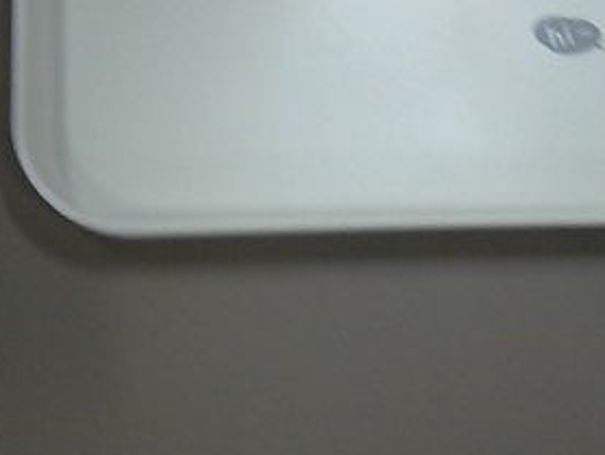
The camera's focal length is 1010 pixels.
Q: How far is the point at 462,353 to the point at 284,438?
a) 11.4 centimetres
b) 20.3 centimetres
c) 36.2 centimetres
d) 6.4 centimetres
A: d
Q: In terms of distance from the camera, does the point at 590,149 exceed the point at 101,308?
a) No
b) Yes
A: b
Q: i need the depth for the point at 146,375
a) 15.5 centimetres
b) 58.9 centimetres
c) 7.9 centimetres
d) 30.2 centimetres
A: d
